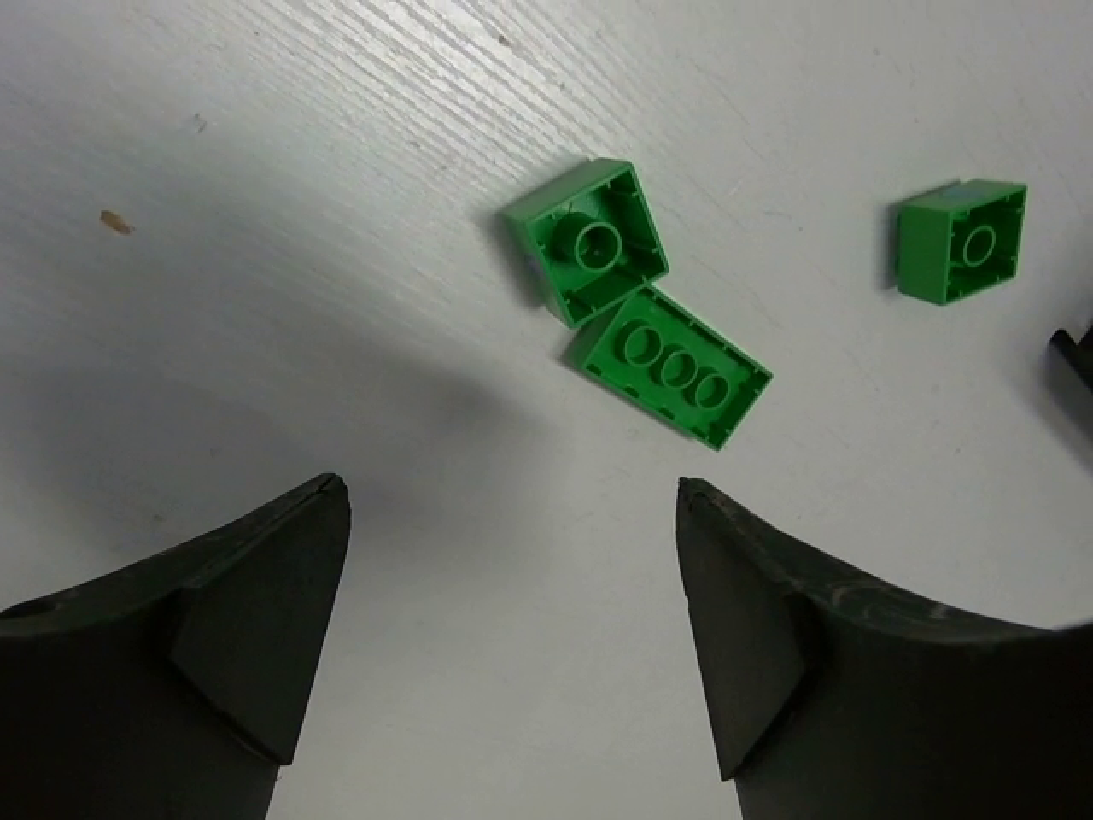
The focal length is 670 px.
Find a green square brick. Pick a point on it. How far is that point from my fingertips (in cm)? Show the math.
Where the fingertips would meet: pixel (509, 492), depth ≈ 14.9 cm
Green square brick: pixel (958, 229), depth ≈ 21.5 cm
Forward = object depth - fingertip depth = 21.5 - 14.9 = 6.6 cm
Right of the fingertips ≈ 14.3 cm
Down from the fingertips ≈ -7.7 cm
Distance = √(forward² + right² + down²) = √(6.6² + 14.3² + (-7.7)²) = 17.5 cm
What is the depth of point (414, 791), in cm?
26.1
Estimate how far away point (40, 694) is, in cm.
5.8
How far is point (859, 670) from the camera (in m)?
0.07
